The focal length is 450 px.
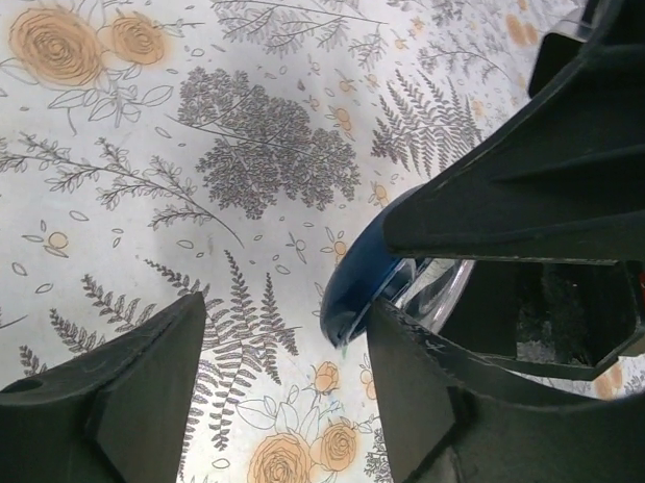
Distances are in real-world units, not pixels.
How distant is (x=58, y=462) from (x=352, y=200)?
263 millimetres

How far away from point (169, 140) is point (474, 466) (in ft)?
0.691

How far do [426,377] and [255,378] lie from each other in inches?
6.44

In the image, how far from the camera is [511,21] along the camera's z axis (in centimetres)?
52.6

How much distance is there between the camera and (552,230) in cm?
11.3

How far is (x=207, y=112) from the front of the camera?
0.246 m

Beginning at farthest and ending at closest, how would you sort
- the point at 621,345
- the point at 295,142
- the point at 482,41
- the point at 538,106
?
1. the point at 482,41
2. the point at 295,142
3. the point at 621,345
4. the point at 538,106

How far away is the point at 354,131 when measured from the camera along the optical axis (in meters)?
0.320

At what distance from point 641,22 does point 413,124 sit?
0.229m

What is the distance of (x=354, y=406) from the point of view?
0.888ft

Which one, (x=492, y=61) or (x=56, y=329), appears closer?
(x=56, y=329)

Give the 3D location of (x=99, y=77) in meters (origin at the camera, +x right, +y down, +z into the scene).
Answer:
(-0.109, -0.080, 0.211)

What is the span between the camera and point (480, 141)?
16.84 inches

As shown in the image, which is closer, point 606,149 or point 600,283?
point 606,149

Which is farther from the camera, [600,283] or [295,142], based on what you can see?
[295,142]

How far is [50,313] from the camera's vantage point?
0.178 m

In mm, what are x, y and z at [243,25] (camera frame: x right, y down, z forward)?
(-49, -134, 275)

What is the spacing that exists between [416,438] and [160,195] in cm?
17.4

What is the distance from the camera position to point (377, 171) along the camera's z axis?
1.073 feet

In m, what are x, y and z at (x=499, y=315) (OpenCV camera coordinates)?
(0.073, 0.031, 0.191)

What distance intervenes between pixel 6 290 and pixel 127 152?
83mm

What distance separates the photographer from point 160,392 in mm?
96

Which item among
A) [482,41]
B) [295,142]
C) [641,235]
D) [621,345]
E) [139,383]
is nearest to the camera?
[139,383]
